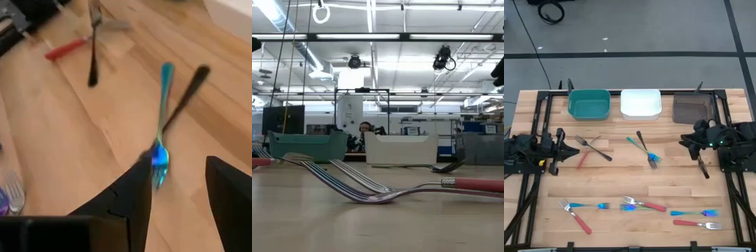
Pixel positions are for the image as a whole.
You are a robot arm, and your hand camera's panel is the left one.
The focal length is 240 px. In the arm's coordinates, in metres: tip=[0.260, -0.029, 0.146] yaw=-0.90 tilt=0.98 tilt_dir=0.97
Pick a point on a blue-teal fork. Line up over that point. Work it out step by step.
Blue-teal fork: at (162, 115)
Spot straight below the gripper: (234, 223)
Gap right in the picture ~ -0.072 m
Gap up in the picture ~ 0.138 m
Picture right, in the arm's axes = (cos(yaw), sin(yaw)) = (cos(-0.90), sin(-0.90)) = (0.622, -0.783)
Picture up, in the arm's axes = (-sin(yaw), cos(yaw)) = (0.783, 0.622)
Move = gap right * picture right + gap up * picture up = -0.072 * (0.622, -0.783) + 0.138 * (0.783, 0.622) = (0.063, 0.142) m
New position = tip + move = (0.260, -0.029) + (0.063, 0.142) = (0.323, 0.113) m
Distance to move = sqrt(0.063**2 + 0.142**2) = 0.155 m
Lined up to begin with (within 0.02 m)? 0.155 >= 0.02, so no
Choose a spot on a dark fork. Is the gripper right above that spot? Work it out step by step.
Dark fork: at (182, 103)
Spot straight below the gripper: (234, 223)
Gap right in the picture ~ -0.043 m
Gap up in the picture ~ 0.150 m
Picture right, in the arm's axes = (cos(yaw), sin(yaw)) = (cos(-0.90), sin(-0.90)) = (0.622, -0.783)
Picture up, in the arm's axes = (-sin(yaw), cos(yaw)) = (0.783, 0.622)
Move = gap right * picture right + gap up * picture up = -0.043 * (0.622, -0.783) + 0.150 * (0.783, 0.622) = (0.091, 0.127) m
New position = tip + move = (0.260, -0.029) + (0.091, 0.127) = (0.351, 0.098) m
Distance to move = sqrt(0.091**2 + 0.127**2) = 0.156 m
Lined up (within 0.02 m)? 0.156 >= 0.02, so no
